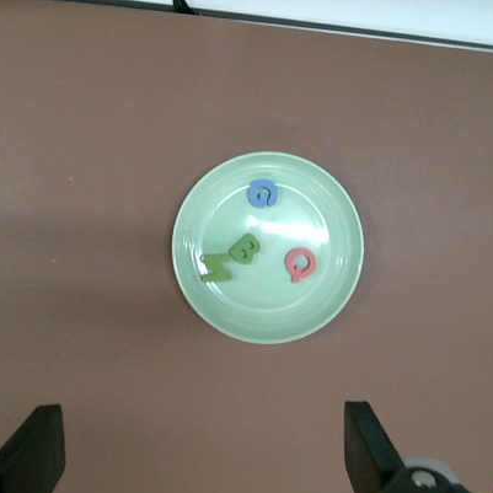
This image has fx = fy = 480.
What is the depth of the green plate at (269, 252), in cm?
49.5
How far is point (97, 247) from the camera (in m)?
0.520
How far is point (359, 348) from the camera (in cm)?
51.5
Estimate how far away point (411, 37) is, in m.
0.516
